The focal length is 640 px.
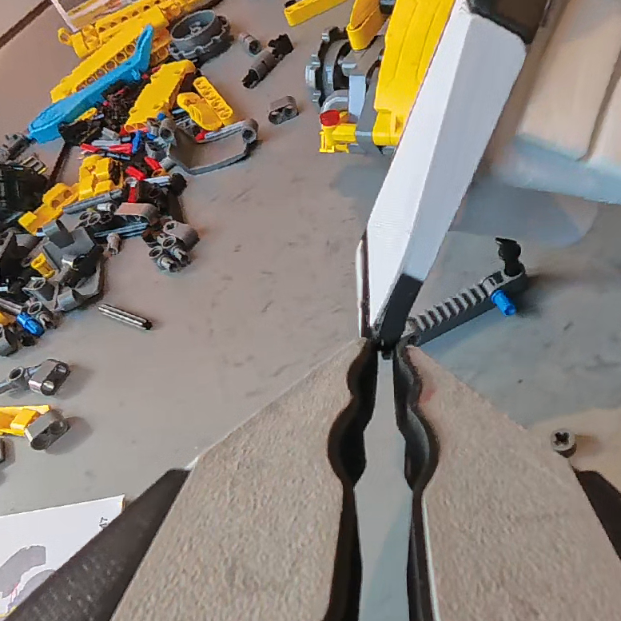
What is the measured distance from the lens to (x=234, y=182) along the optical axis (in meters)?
0.329

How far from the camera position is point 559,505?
0.082 metres

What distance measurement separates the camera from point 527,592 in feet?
0.228

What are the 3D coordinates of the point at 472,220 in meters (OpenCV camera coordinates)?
(0.046, -0.023, 0.178)

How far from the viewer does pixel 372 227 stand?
5.80 inches

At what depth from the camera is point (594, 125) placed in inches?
5.43

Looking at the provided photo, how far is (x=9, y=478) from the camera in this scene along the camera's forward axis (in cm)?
25.6

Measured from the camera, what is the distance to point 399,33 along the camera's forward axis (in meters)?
0.260

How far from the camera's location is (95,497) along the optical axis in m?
0.232

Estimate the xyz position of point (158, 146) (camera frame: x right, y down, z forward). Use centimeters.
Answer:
(-7.4, -8.1, 36.7)

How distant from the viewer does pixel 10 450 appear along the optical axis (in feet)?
0.871
